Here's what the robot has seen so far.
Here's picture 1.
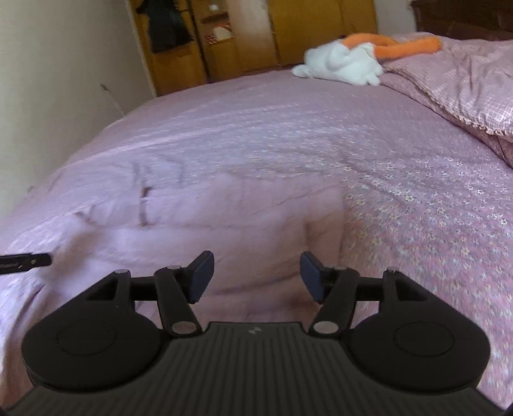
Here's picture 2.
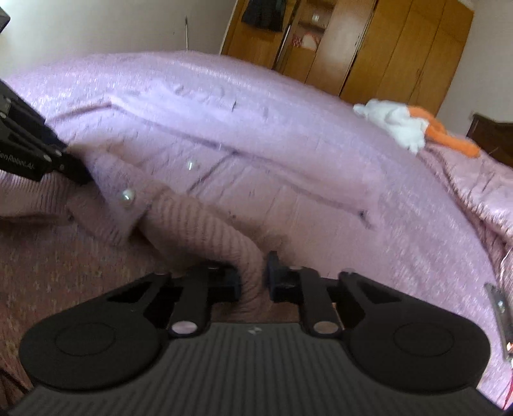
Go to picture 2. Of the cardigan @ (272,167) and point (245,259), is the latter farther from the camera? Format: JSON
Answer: {"estimate": false}
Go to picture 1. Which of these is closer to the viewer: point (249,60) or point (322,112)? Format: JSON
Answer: {"estimate": "point (322,112)"}
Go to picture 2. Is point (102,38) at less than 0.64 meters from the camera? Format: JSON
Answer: {"estimate": false}
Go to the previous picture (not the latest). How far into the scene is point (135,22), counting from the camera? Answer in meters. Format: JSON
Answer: {"estimate_m": 2.47}
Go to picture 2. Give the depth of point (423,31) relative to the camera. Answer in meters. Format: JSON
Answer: {"estimate_m": 1.77}
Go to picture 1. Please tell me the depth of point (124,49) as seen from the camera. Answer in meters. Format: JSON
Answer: {"estimate_m": 2.42}
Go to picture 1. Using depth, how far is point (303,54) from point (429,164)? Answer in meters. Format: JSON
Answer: {"estimate_m": 2.53}
